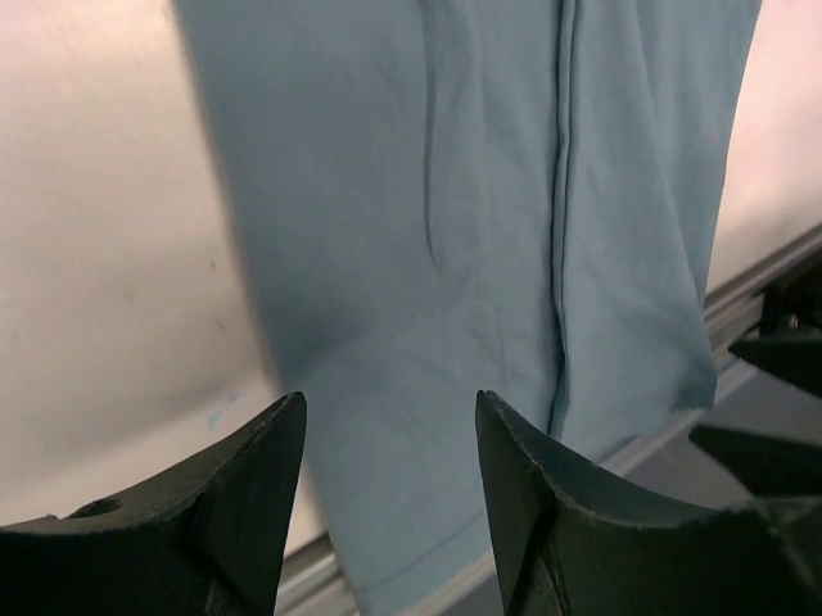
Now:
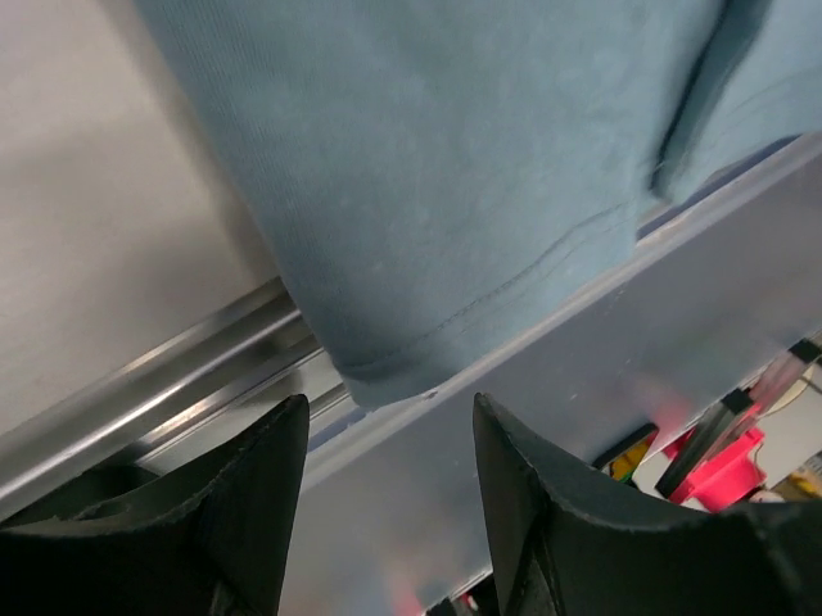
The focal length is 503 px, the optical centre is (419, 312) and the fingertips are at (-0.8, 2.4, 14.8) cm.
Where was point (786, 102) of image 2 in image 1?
[623, 416]
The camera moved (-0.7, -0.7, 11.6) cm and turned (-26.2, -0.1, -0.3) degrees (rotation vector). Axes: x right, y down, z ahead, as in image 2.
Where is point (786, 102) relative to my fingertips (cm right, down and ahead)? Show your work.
Match in image 1: (623, 416)
Lens distortion: small
Without the rotation = (623, 416) rotated by (26.2, 0.1, 0.3) degrees = (626, 183)
Disparity in x = 626 - 786 = -160 px
Pixels from centre = 626 - 419 = 207 px
Depth = (focal length * move right - pixels from centre * move ahead) / disparity = (503 * (-0.7) - 207 * 11.6) / (-160) = (-352.1 - 2401.2) / (-160) = -2753.3 / (-160) = 17.2 cm
Right of the camera ≈ 12.8 cm
Down from the camera ≈ -7.3 cm
From the fingertips = (right, down, depth) - fingertips = (12.8, -7.3, 17.2) - (-0.8, 2.4, 14.8) = (13.6, -9.7, 2.4) cm
Between the fingers? no
